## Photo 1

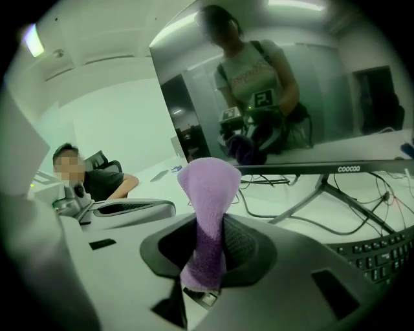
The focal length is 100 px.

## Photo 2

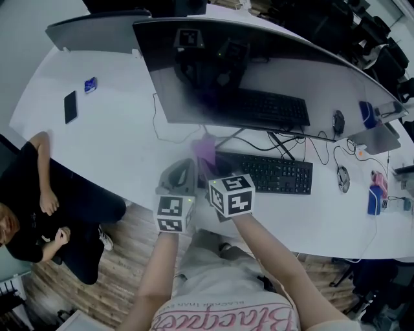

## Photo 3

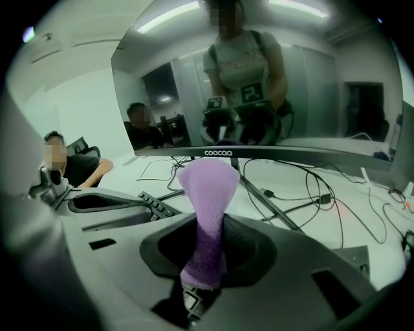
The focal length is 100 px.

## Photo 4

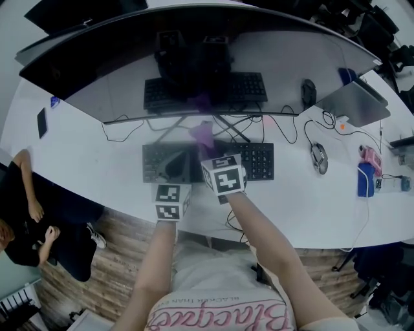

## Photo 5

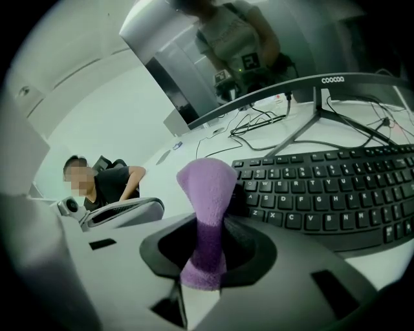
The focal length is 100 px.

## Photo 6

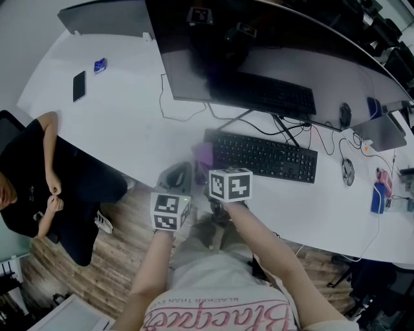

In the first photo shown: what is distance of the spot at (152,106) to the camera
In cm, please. 163.6
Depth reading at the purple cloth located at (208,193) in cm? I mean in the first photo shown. 9.8
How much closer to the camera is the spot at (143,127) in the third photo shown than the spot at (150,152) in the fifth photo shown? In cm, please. 140.3
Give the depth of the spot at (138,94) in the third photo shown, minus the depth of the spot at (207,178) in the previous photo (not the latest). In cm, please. 5.8
